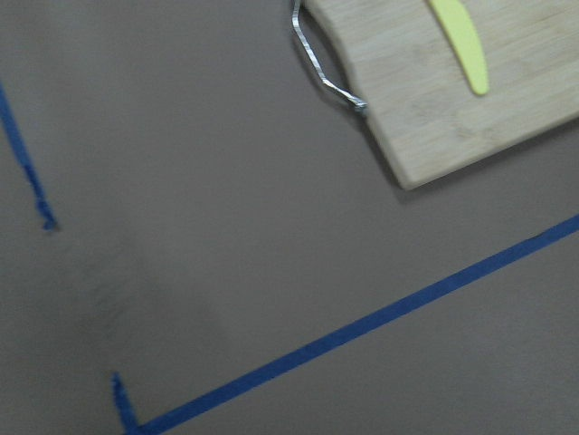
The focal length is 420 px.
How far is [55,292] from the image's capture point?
28.6 cm

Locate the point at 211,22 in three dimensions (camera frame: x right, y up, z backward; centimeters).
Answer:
(-6.0, 15.1, -32.3)

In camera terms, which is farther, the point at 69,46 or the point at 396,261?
the point at 69,46

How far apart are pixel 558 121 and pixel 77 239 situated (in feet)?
1.139

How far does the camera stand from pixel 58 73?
1.030ft

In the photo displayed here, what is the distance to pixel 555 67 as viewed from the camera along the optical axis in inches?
11.85

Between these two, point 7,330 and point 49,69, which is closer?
point 7,330

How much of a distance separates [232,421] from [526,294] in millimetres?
216

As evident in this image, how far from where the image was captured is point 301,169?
30.3 cm

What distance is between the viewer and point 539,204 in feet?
0.982

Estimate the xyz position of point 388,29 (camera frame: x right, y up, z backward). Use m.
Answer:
(0.071, 0.138, -0.304)

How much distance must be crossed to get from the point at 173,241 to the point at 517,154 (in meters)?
0.255

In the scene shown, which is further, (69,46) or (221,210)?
(69,46)

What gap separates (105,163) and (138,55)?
3.41 inches

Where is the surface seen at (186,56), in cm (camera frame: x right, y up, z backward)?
(-7.8, 12.3, -31.7)

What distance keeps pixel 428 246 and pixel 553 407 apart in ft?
0.430

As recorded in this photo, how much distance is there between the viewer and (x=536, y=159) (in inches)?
12.03

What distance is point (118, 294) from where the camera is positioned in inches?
11.27

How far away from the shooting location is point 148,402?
0.900 ft

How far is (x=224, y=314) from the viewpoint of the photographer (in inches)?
11.20

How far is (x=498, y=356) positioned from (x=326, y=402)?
11.9 centimetres
